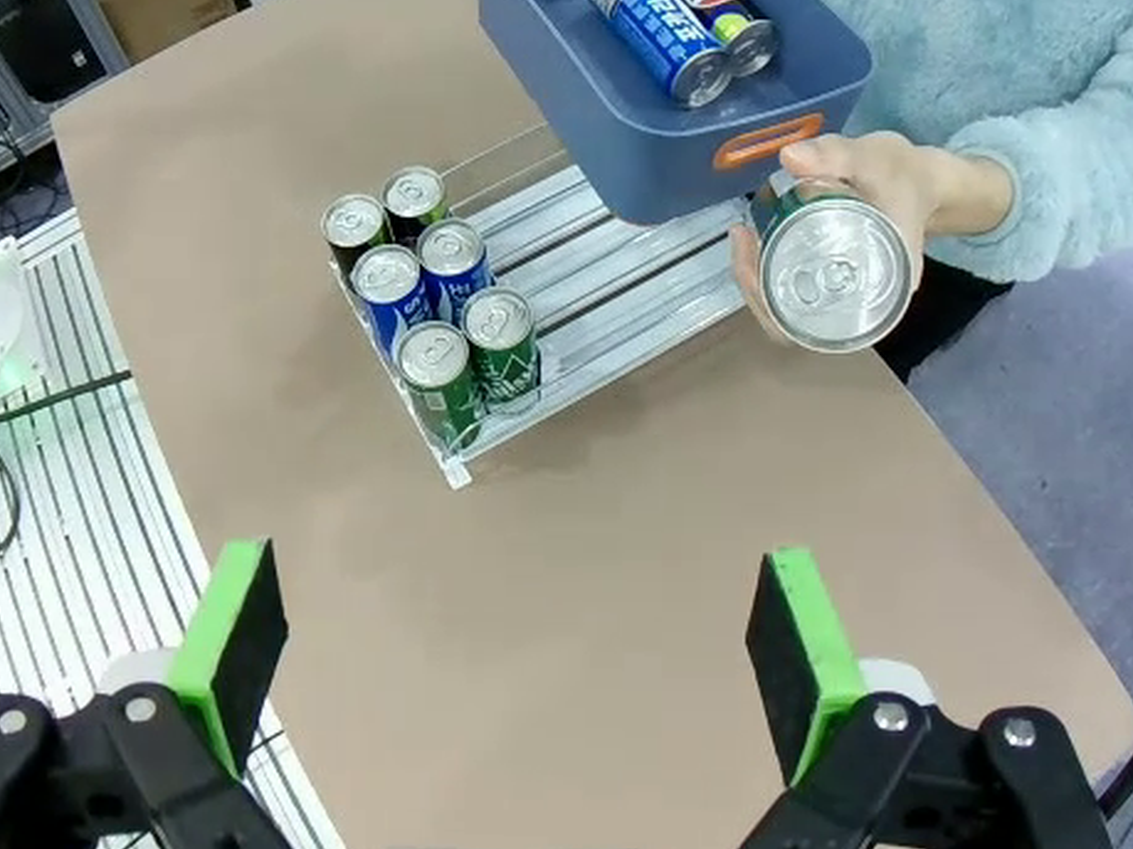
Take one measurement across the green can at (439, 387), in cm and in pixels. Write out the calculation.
True size ≈ 4.8 cm
Edges: (410, 395), (474, 378)
Apparent size = √((474 - 410)² + (395 - 378)²) = 66 px
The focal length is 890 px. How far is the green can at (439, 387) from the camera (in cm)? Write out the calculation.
Distance = focal length · true size / apparent size = 890 · 4.8 / 66 = 64.7 cm
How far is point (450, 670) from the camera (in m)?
0.653
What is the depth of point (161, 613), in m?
0.827
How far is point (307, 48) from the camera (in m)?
1.002
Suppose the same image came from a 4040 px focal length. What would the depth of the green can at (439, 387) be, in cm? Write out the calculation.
Distance = focal length · true size / apparent size = 4040 · 4.8 / 66 = 293.8 cm
